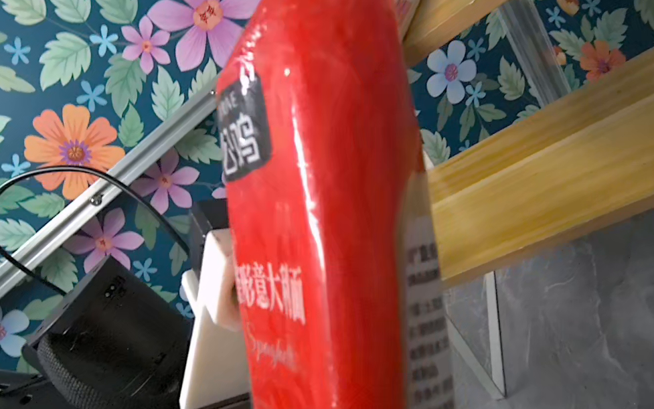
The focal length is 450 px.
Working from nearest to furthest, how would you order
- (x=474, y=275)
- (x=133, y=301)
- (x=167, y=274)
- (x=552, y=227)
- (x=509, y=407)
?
(x=133, y=301)
(x=552, y=227)
(x=474, y=275)
(x=509, y=407)
(x=167, y=274)

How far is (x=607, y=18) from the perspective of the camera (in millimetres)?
600

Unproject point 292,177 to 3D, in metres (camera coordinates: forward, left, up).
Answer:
(0.090, 0.006, 0.005)

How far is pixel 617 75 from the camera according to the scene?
443mm

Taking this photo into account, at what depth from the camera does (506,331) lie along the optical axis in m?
0.51

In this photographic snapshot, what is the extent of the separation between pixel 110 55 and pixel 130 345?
49.3 cm

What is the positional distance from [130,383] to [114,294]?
0.04 m

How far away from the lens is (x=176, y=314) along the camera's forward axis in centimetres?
25.5

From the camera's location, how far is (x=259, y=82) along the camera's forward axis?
0.322ft

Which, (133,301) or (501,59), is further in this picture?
(501,59)

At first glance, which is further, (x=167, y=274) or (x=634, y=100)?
(x=167, y=274)

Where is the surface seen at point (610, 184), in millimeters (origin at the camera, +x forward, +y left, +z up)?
(343, -219, 13)

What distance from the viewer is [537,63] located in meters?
0.74

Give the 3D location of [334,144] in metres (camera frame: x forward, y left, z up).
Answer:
(0.084, -0.002, 0.010)

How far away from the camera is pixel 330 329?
0.08 meters

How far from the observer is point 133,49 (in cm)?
62.0

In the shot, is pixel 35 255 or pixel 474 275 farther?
pixel 35 255

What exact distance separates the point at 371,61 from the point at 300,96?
0.01 metres

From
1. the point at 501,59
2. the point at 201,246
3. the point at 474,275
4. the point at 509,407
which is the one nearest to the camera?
the point at 201,246

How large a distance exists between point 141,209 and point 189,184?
77 mm

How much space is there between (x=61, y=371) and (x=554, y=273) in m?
0.51

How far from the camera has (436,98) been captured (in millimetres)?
743

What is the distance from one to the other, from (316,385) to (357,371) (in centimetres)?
1.0
